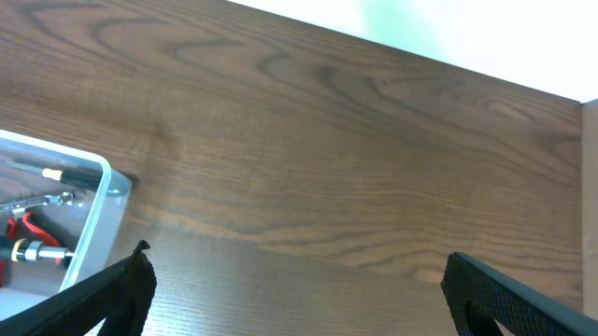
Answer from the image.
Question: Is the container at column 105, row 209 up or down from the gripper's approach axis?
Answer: down

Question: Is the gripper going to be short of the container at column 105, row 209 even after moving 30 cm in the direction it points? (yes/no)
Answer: no

